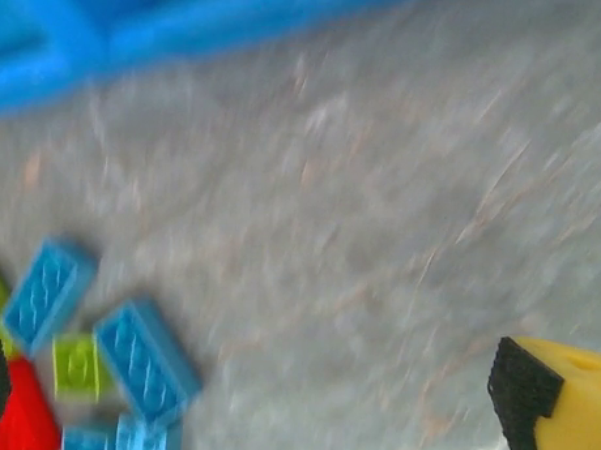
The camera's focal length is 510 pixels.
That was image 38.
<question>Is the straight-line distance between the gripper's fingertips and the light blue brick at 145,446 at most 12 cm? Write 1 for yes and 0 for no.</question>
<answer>0</answer>
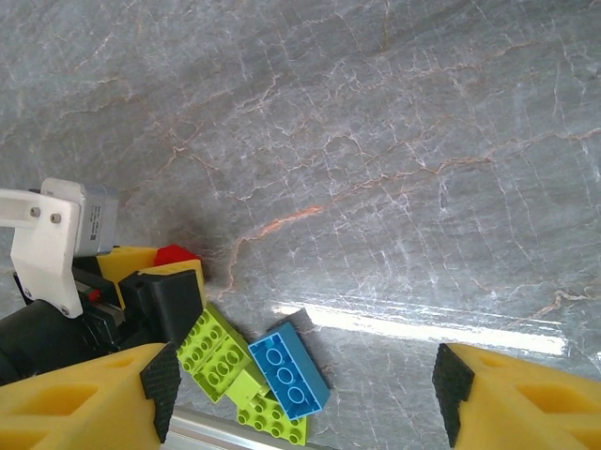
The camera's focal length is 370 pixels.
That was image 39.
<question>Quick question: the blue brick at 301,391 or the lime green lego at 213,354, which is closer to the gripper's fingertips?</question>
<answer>The blue brick.</answer>
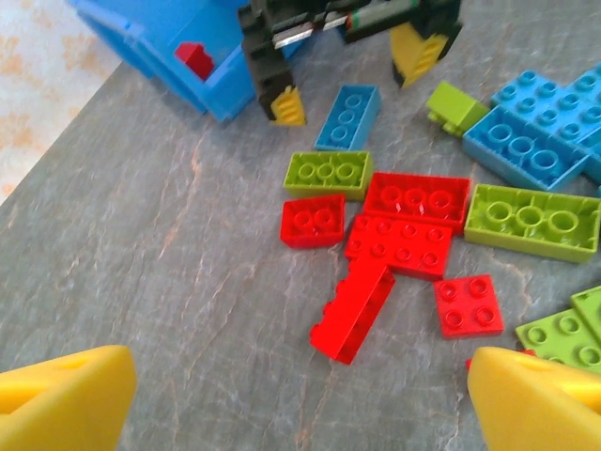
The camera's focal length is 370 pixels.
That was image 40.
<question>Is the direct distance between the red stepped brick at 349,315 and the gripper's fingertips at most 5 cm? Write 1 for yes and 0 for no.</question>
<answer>0</answer>
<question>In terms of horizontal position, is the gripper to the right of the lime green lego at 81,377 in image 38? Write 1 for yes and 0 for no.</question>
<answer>1</answer>
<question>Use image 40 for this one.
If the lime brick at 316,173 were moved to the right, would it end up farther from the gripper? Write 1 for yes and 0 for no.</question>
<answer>1</answer>
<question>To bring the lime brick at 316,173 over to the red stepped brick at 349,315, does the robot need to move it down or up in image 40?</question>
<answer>Down.</answer>
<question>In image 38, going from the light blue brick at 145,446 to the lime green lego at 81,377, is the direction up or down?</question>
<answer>Up.</answer>
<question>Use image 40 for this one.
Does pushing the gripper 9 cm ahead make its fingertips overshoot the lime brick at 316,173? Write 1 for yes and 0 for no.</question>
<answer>0</answer>
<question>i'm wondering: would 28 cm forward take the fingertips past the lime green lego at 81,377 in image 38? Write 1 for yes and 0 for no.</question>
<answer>1</answer>
